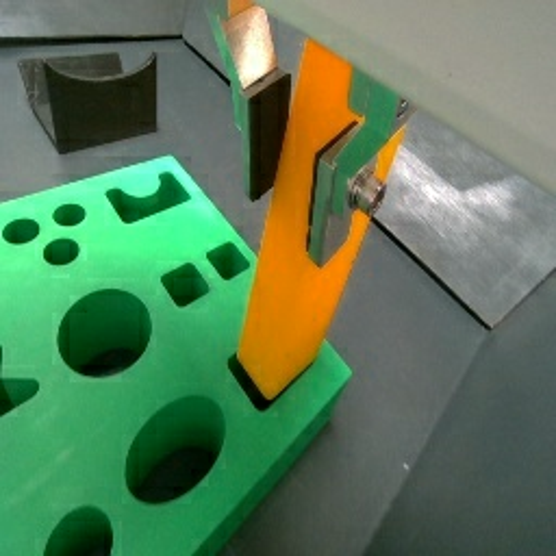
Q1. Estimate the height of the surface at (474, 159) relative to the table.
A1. 86 mm

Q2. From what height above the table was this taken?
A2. 233 mm

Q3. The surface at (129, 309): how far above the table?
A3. 36 mm

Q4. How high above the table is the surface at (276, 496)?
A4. 0 mm

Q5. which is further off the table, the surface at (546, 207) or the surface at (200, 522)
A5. The surface at (546, 207)

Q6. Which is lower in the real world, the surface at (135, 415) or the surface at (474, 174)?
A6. The surface at (135, 415)

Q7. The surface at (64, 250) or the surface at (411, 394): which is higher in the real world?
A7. The surface at (64, 250)

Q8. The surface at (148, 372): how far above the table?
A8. 49 mm

